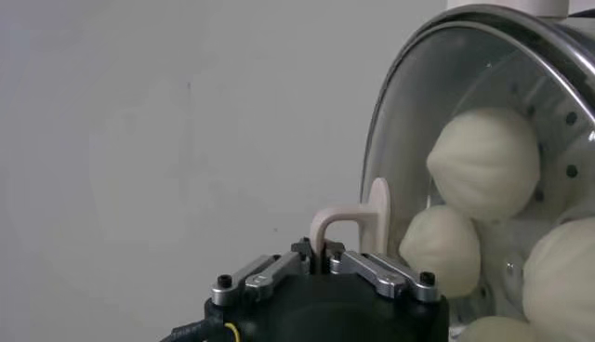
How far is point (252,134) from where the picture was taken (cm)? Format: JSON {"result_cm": 49.2}
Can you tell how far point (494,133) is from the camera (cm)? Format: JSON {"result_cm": 18.2}
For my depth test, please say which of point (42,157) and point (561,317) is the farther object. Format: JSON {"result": "point (42,157)"}
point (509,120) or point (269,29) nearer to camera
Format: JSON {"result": "point (509,120)"}
